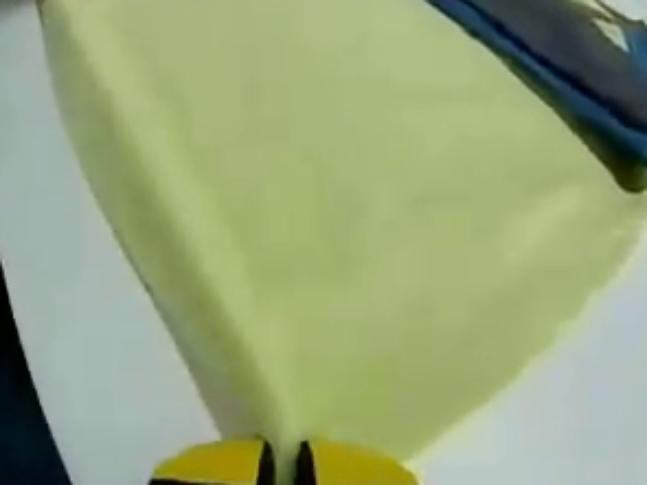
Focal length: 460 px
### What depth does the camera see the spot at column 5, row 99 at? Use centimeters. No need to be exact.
Maybe 18 cm.

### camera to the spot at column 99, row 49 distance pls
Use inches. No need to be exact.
I'd say 8 in.

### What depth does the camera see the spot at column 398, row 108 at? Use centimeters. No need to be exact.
Depth: 20 cm.

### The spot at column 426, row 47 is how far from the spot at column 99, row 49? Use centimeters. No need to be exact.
Somewhere around 17 cm.

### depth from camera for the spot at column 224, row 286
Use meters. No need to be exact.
I'd estimate 0.14 m.

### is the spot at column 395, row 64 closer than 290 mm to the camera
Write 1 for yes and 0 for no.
1

